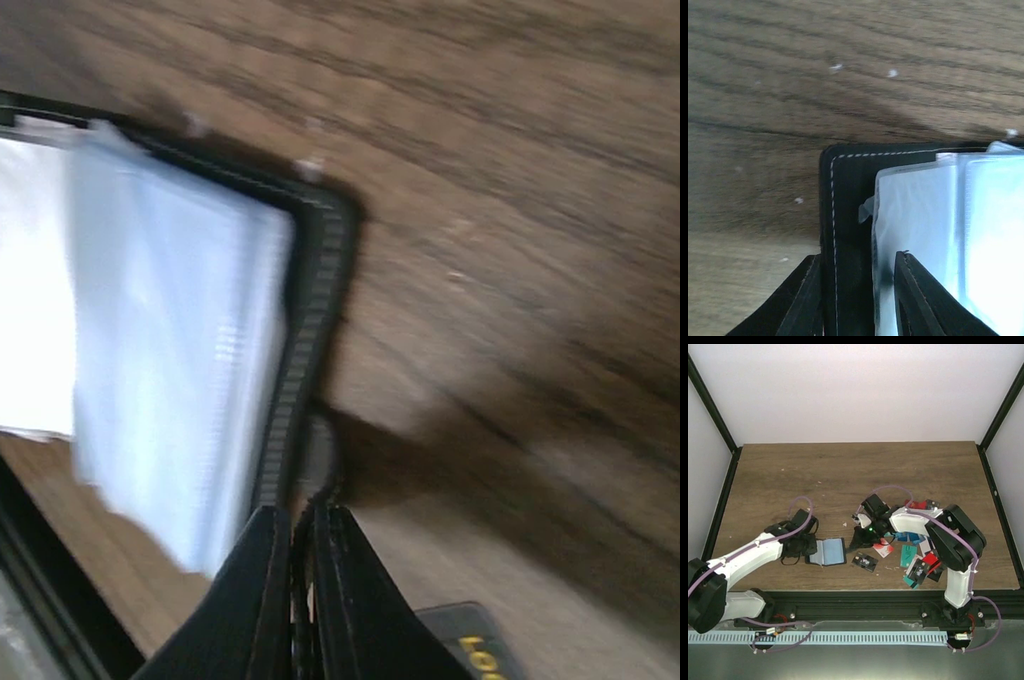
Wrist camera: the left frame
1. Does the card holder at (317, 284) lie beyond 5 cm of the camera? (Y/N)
Y
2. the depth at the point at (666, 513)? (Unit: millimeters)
Somewhere near 80 mm.
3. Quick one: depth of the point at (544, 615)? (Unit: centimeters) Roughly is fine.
I'd estimate 10 cm.
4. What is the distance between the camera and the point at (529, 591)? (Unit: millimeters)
It's roughly 97 mm from the lens.
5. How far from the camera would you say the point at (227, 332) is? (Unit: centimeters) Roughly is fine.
About 11 cm.
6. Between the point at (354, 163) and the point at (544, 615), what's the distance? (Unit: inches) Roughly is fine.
About 3 in apart.
